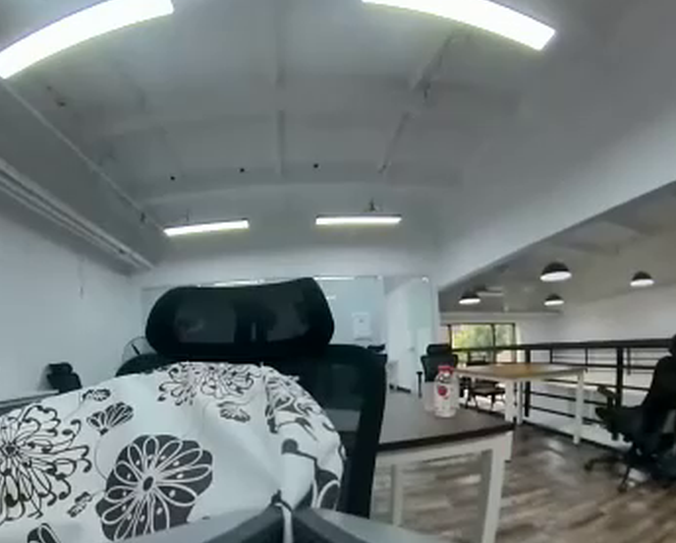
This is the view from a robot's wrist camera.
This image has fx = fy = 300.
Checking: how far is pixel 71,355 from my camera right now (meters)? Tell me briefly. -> Around 2.59 m.
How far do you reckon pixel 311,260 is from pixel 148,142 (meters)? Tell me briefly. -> About 2.68 m apart.
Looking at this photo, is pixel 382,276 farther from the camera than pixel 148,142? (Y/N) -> Y
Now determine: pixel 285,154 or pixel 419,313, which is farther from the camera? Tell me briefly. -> That's pixel 419,313.
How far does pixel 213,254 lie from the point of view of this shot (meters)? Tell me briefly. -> The depth is 4.41 m.
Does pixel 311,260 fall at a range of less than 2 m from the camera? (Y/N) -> N
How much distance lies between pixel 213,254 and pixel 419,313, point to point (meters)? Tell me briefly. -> They're about 3.32 m apart.
